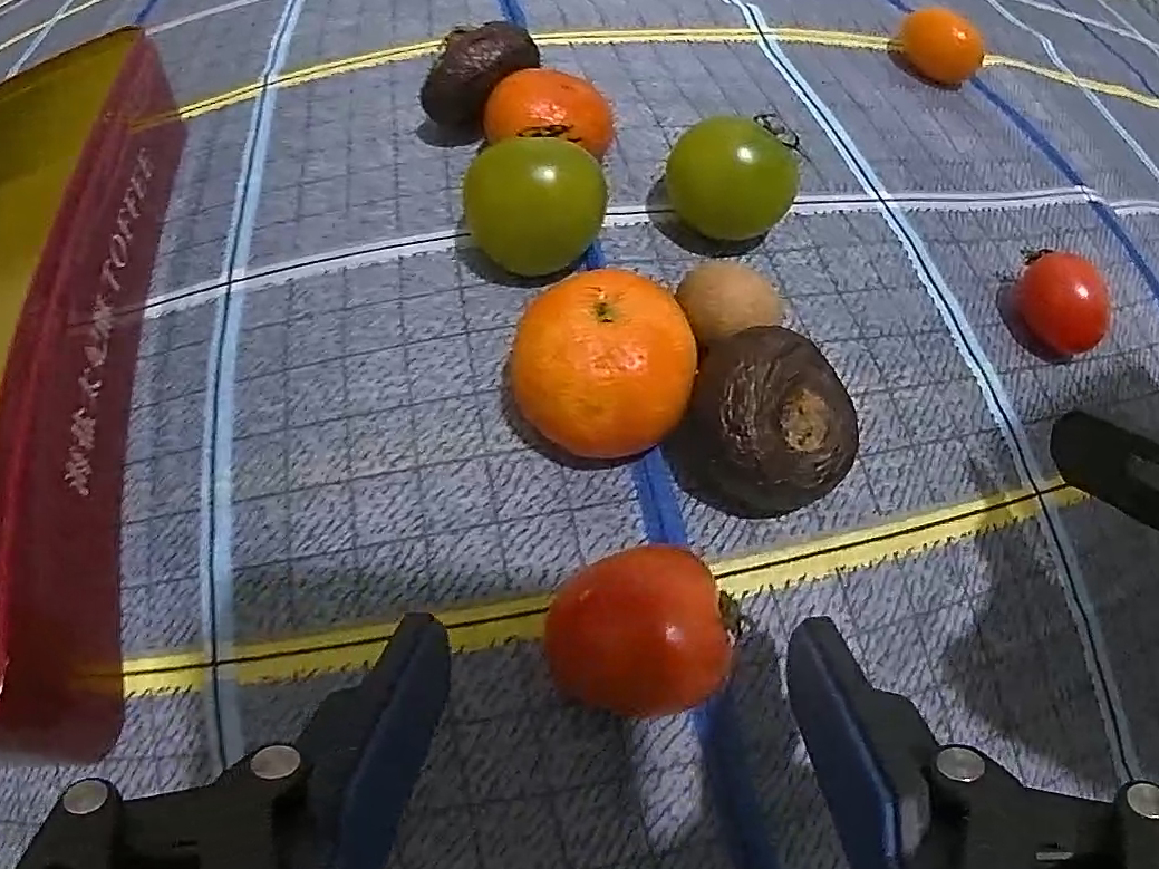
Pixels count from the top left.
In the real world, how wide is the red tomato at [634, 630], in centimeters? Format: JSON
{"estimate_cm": 3.1}
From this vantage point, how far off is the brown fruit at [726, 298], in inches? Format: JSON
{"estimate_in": 6.0}
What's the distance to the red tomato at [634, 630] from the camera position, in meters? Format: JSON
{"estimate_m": 0.110}
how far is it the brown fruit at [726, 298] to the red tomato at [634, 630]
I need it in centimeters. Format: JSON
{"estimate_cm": 8.0}
